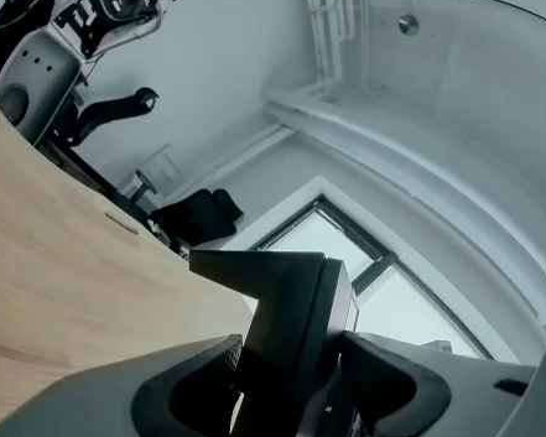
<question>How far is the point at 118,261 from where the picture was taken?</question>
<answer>roughly 33.7 cm</answer>
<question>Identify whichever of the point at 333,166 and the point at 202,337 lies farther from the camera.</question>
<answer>the point at 333,166</answer>
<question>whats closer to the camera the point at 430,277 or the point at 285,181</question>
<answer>the point at 430,277</answer>
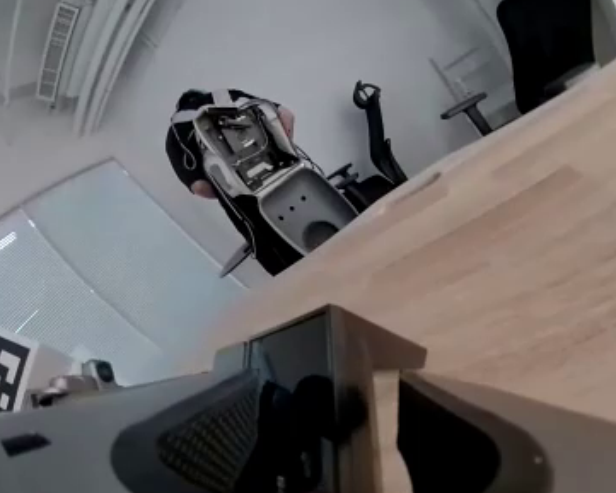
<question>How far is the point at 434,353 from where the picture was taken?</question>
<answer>roughly 16.5 cm</answer>
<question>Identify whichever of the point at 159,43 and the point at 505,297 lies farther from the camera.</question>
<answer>the point at 159,43</answer>
